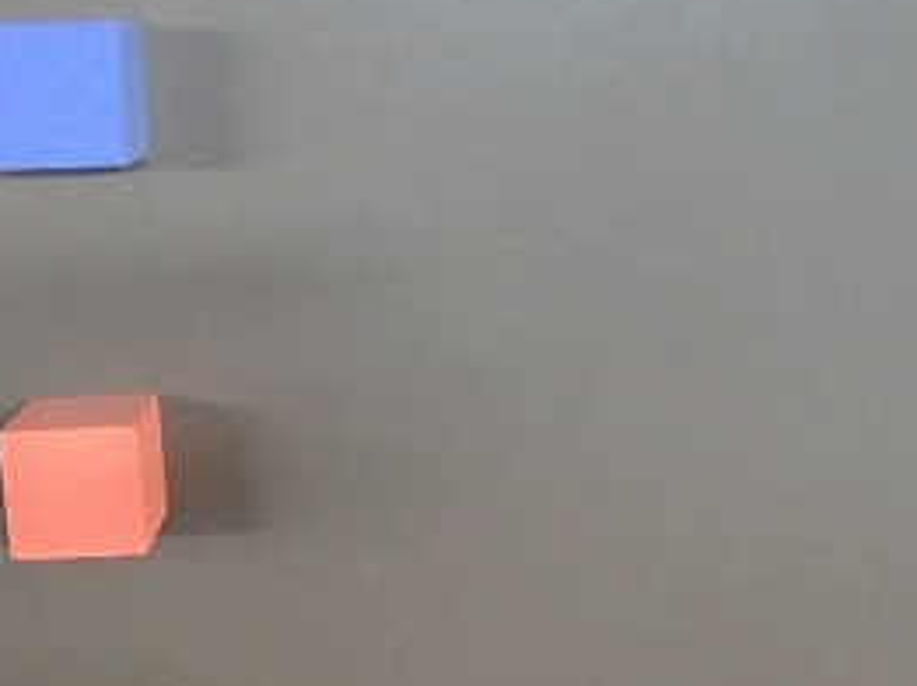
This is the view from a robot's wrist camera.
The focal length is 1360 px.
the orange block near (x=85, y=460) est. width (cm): 6.9
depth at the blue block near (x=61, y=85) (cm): 55.8
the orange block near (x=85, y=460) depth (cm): 59.5
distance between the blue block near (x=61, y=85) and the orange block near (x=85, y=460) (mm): 162
